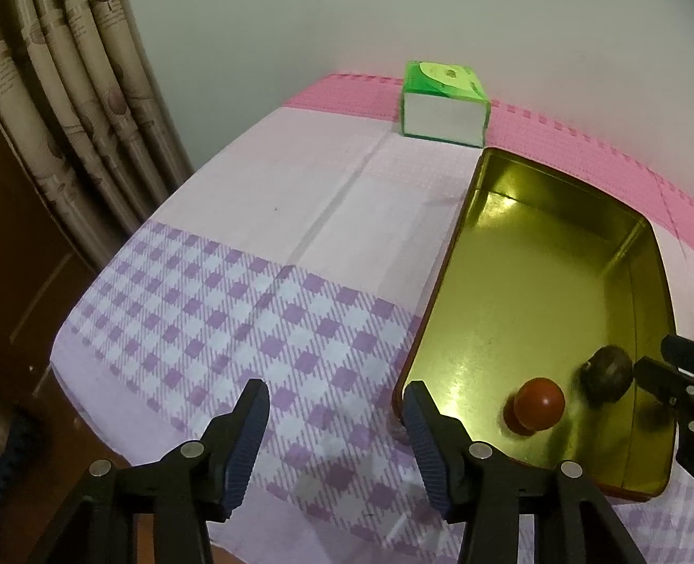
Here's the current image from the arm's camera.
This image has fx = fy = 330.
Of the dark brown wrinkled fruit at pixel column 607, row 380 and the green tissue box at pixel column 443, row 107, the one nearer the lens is the dark brown wrinkled fruit.
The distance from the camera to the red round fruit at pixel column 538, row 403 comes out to 14.4cm.
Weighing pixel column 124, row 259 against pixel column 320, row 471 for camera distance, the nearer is pixel column 320, row 471.
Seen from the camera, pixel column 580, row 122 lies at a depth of 35.8cm.
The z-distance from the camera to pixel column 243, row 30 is 47.7cm.
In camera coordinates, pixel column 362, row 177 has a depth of 30.0cm.
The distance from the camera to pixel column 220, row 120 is 70.3cm.
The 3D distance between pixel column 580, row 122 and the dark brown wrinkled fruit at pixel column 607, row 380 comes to 42.2cm.
